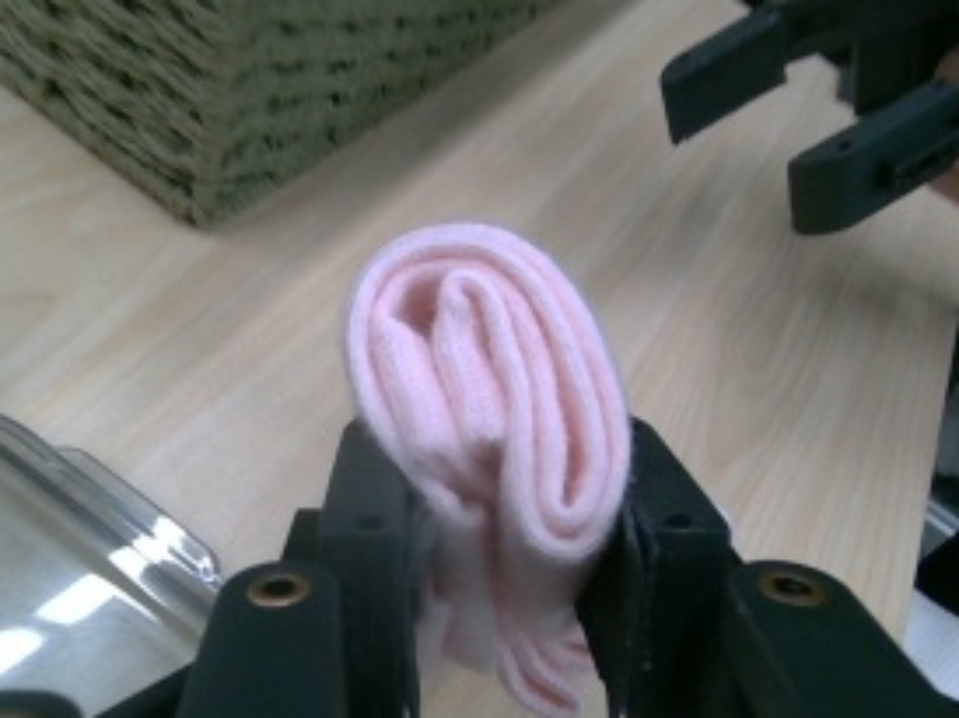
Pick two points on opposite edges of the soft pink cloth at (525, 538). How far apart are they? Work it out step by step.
True size ≈ 6.4 cm
Edge pixels: (444, 224), (570, 712)
Size in pixels = √((570 − 444)² + (712 − 224)²) = 504 px
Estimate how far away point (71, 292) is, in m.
0.189
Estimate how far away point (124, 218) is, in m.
0.206
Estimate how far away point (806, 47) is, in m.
0.237
